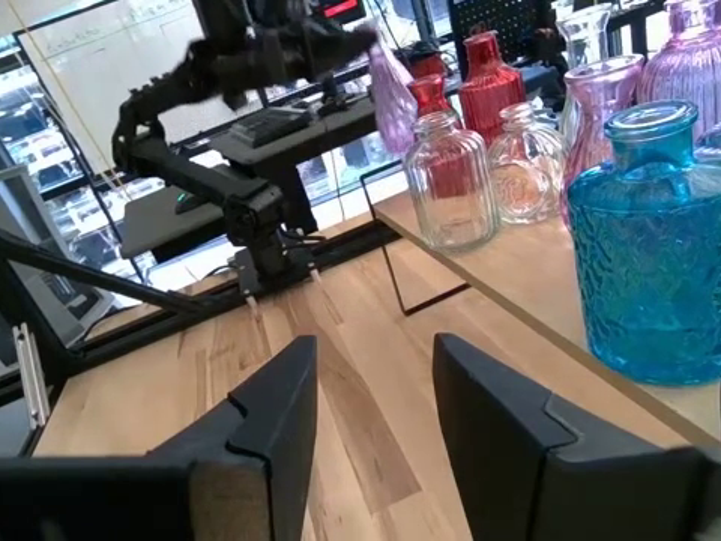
<question>When listing objects in order starting from the image's right edge, does the purple vase at <714, 57> come after or before the gripper?
[A] after
[B] before</question>
<answer>B</answer>
<question>With x increasing toward the image's left edge, which of the carried red vase at <493, 89> or the purple vase at <714, 57> has the larger x?
[A] the purple vase
[B] the carried red vase</question>
<answer>B</answer>
<question>Which side edge, right or left, could the carried red vase at <493, 89> reach with the shorter sideways trip?
[A] right
[B] left</question>
<answer>A</answer>
